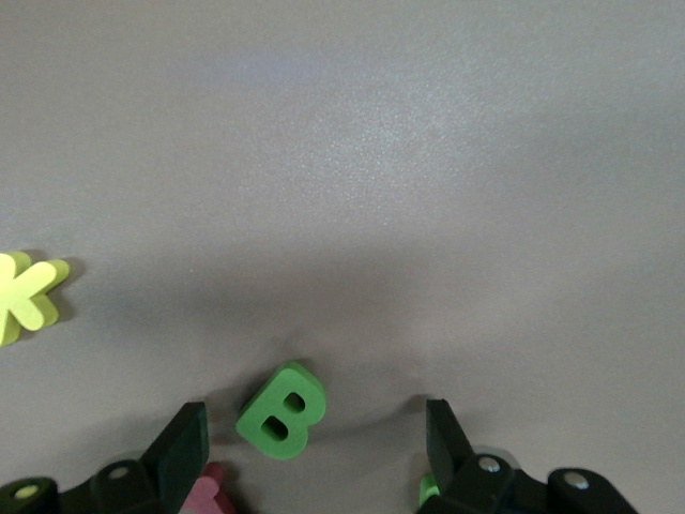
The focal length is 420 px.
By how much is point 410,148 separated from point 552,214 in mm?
57

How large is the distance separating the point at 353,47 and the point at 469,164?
5.6 cm

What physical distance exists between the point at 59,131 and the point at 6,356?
8.1 cm

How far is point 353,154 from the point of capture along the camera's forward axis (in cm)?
14.3

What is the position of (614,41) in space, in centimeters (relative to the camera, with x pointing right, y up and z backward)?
(9.3, 7.5, -14.2)

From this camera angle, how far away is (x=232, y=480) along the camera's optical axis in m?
0.153

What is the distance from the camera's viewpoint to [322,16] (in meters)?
0.137

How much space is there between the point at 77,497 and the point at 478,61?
6.88 inches

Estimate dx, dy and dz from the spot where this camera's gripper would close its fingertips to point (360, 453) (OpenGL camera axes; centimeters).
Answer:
(1.6, -1.3, 0.9)

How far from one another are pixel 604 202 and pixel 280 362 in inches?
5.12

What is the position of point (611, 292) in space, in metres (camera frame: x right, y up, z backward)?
(0.099, -0.013, -0.152)

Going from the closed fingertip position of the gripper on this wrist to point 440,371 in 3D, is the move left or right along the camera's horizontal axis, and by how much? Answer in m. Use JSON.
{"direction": "right", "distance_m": 0.046}

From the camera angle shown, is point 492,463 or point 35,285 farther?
point 35,285

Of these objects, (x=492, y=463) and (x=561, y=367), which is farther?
(x=561, y=367)

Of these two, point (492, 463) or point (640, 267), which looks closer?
point (492, 463)

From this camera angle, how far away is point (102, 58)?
5.32 inches

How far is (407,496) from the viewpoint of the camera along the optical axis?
15.8cm

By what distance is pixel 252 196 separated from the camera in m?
0.143

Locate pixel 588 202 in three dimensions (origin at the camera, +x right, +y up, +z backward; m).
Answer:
(0.087, 0.020, -0.148)

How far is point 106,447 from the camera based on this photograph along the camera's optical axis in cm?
14.9

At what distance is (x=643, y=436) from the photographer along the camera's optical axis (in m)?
0.159

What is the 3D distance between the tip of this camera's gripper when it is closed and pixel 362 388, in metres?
0.024

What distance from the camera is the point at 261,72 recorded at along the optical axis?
13.8 cm

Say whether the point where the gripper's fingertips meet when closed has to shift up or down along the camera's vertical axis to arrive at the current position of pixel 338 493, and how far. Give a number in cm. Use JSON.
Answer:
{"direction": "down", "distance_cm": 2.9}

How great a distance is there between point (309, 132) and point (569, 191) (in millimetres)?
95
